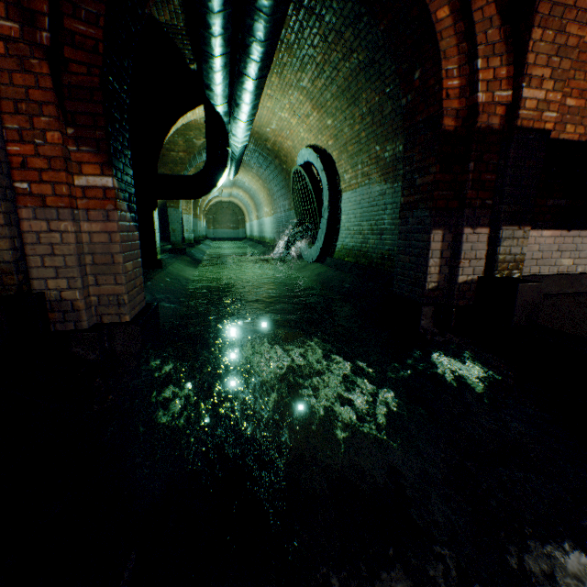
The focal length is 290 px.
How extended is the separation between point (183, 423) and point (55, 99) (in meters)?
2.56

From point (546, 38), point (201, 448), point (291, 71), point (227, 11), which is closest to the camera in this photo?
point (201, 448)

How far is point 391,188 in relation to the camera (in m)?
5.25

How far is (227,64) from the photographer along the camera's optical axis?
17.1 ft

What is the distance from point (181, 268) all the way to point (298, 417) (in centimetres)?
726

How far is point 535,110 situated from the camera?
9.91 feet

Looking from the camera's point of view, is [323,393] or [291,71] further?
[291,71]

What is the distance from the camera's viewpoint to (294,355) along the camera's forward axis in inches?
136

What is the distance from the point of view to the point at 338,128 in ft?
21.8

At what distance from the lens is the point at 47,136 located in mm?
2217

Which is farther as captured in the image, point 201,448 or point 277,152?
point 277,152

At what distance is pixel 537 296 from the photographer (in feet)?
10.0

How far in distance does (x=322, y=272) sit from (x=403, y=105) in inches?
181

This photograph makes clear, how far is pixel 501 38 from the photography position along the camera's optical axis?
9.42ft

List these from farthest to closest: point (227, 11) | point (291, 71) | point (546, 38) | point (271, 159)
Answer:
point (271, 159) → point (291, 71) → point (227, 11) → point (546, 38)

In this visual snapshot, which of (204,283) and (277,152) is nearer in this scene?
(204,283)

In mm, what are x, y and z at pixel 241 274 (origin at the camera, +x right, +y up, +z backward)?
(-1730, 628, -9797)

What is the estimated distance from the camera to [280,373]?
118 inches

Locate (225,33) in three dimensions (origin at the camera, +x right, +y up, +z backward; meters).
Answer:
(-1.01, 3.85, -4.35)

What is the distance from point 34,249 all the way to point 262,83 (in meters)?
4.57

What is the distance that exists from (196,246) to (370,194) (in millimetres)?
14520

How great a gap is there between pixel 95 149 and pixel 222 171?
5685 millimetres

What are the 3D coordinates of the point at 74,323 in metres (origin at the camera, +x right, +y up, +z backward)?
(-1.88, -0.26, -2.52)
